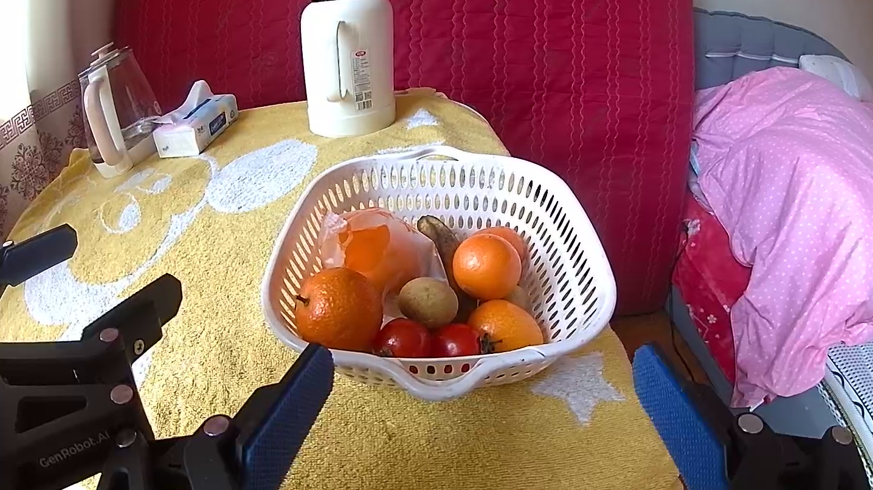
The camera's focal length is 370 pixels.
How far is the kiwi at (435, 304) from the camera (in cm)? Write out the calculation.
True size: about 2.9 cm
Edges: (402, 288), (456, 314)
Size in pixels = sqrt((456 - 402)^2 + (314 - 288)^2) = 60 px
Depth = focal length * true size / size in pixels = 370 * 2.9 / 60 = 17.9 cm
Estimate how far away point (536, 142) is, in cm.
91.3
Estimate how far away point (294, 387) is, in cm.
8.1
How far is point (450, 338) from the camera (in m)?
0.17
